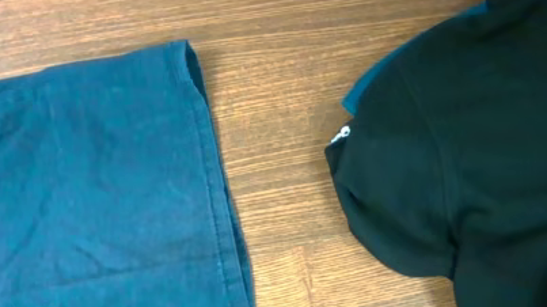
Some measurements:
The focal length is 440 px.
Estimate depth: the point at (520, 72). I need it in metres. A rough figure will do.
That's 0.32 m.

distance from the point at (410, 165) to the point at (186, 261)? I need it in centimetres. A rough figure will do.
About 17 cm, straight-line.

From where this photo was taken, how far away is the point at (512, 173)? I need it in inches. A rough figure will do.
Roughly 12 in from the viewpoint.

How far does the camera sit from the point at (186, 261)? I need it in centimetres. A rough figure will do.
31 cm.

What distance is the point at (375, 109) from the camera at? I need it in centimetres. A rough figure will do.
The depth is 31 cm.

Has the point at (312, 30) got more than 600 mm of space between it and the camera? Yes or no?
No

